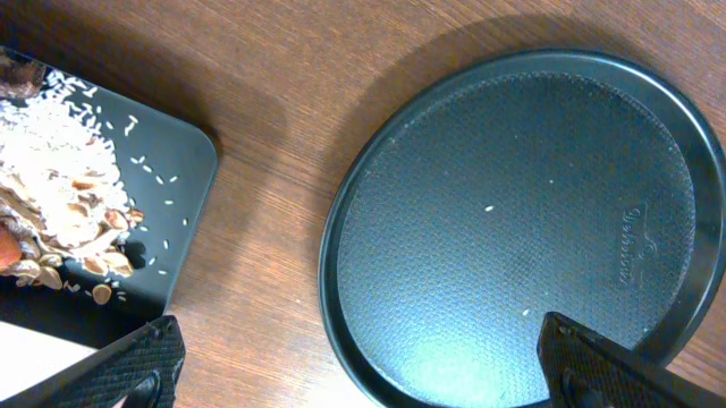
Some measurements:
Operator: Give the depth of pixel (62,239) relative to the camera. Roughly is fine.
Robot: 280mm
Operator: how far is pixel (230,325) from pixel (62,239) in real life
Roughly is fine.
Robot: 146mm
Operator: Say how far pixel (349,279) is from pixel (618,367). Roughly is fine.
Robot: 265mm
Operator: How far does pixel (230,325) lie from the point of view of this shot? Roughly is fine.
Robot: 325mm
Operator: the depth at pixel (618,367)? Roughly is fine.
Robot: 67mm
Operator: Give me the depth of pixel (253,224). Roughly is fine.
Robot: 304mm
